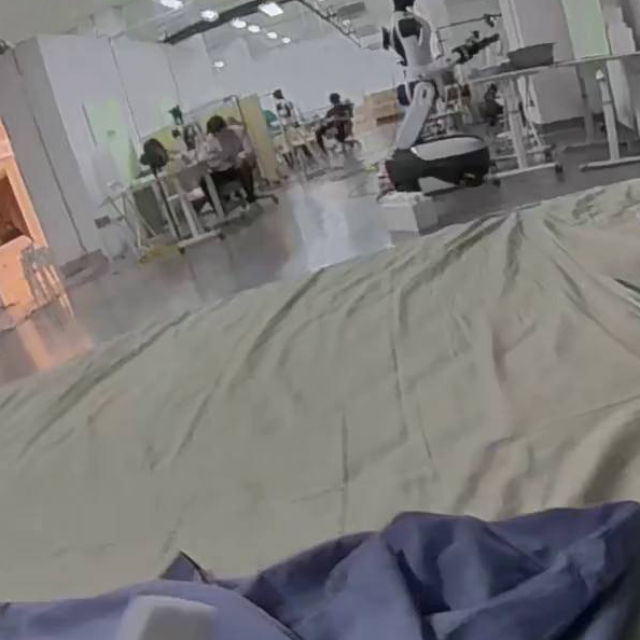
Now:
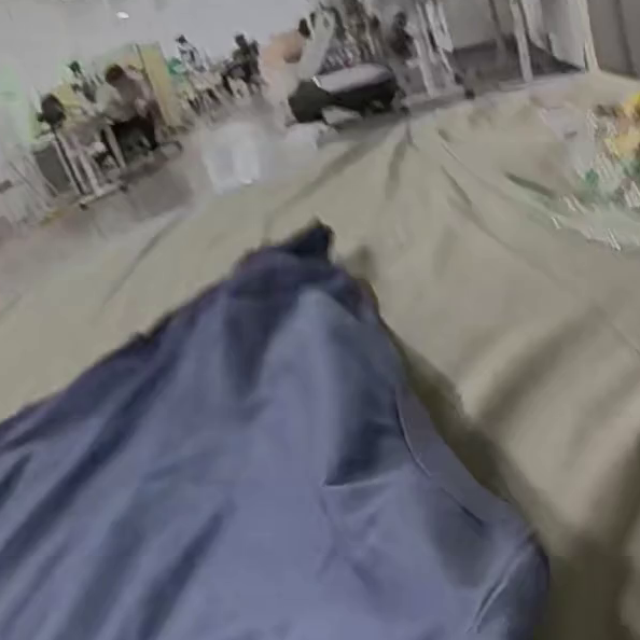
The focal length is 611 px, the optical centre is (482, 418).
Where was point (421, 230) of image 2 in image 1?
[541, 318]
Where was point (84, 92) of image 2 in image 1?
[185, 139]
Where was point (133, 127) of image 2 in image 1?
[231, 178]
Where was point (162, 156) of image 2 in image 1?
[258, 208]
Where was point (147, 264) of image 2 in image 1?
[288, 323]
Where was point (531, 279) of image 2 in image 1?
[634, 367]
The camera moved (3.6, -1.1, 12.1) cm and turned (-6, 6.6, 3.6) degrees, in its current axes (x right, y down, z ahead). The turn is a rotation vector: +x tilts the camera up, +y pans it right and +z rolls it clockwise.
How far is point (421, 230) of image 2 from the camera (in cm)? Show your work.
Same point in image 1: (541, 318)
Lens distortion: too large to triangulate
Depth by eye ≈ 55.1 cm
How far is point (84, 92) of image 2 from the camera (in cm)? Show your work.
Same point in image 1: (185, 139)
Lens distortion: too large to triangulate
Depth by eye ≈ 481.9 cm
